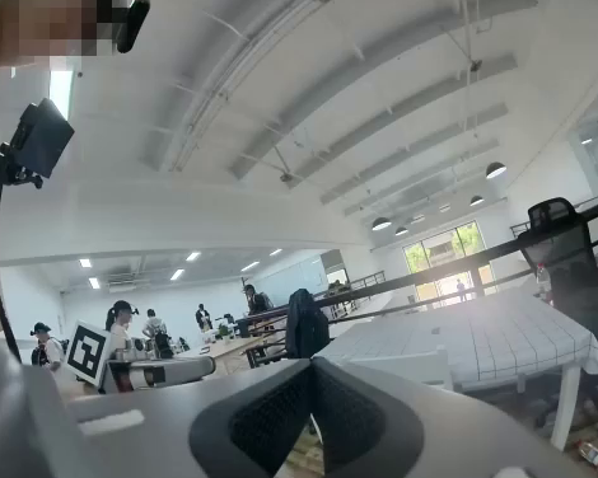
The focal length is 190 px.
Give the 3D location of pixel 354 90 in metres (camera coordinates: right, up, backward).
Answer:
(0.825, 2.390, -2.663)

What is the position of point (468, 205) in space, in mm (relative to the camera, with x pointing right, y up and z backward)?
(5223, 1221, -4757)

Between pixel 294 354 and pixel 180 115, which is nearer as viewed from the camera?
pixel 294 354

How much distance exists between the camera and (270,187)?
4342 mm

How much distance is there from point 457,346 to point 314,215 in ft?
16.370

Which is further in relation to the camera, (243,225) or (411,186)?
(411,186)

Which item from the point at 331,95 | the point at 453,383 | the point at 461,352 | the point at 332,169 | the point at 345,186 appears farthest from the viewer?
the point at 345,186

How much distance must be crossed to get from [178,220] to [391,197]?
237.77 inches

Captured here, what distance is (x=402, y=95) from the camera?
9.260 ft

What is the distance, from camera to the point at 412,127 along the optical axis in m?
3.532

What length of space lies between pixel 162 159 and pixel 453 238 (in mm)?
6966

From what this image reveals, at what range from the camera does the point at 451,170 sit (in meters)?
4.855

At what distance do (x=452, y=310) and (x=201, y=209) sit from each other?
3.454 meters

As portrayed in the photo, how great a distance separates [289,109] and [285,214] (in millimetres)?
2283

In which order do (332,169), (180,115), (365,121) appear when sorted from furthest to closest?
(332,169) > (365,121) > (180,115)

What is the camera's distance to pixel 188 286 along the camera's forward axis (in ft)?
18.163

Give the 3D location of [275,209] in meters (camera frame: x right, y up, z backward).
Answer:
(-0.529, 0.676, -4.354)

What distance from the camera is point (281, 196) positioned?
4.580 metres

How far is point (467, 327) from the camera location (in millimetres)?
622

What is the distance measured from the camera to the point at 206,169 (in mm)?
3322

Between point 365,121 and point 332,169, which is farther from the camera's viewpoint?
point 332,169

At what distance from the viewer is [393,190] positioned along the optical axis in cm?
553.0

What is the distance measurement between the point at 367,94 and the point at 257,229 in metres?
3.111
